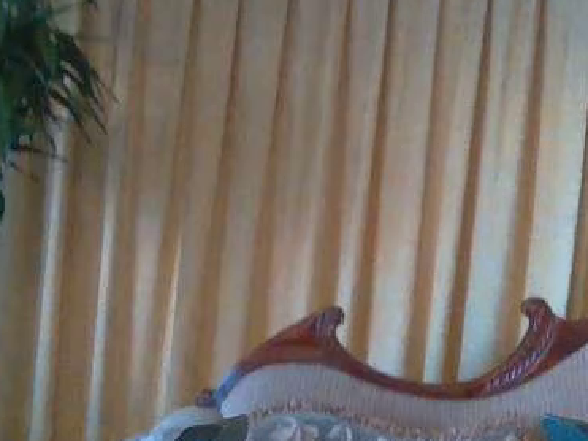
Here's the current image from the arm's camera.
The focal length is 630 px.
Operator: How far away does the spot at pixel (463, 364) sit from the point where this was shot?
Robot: about 217.3 cm
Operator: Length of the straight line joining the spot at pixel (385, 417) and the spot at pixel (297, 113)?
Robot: about 117.7 cm
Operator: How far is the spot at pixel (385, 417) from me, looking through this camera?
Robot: about 154.3 cm
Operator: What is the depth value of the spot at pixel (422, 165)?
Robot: about 222.8 cm
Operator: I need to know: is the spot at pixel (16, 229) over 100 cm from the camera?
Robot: yep
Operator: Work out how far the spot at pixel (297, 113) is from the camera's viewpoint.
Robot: about 228.9 cm
